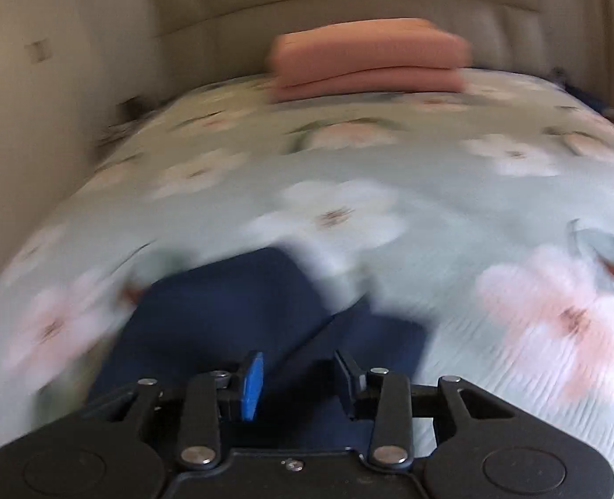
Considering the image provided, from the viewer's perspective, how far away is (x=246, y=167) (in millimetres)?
584

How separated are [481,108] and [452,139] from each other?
11.65 inches

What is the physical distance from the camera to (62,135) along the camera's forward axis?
51.24 inches

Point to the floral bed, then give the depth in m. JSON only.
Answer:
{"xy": [447, 201], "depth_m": 0.428}

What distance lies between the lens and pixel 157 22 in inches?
47.49

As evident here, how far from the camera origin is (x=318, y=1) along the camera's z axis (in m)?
1.13

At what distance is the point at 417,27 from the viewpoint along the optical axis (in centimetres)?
93.2

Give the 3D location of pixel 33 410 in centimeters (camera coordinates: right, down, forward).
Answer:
(-31.1, 17.4, 23.7)

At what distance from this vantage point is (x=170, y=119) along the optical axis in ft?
3.29

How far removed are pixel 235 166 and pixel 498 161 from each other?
19.44 inches

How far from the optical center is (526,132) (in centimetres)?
63.0

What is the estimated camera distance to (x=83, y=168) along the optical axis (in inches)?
58.66

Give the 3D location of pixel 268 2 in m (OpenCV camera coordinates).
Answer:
(-0.159, -1.118, 1.149)

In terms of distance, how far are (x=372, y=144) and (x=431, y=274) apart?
0.35m

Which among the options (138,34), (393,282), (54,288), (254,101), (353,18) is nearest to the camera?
(393,282)

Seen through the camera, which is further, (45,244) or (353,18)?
(353,18)

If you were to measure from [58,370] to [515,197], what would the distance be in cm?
66.8

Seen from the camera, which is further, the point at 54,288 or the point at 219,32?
the point at 219,32
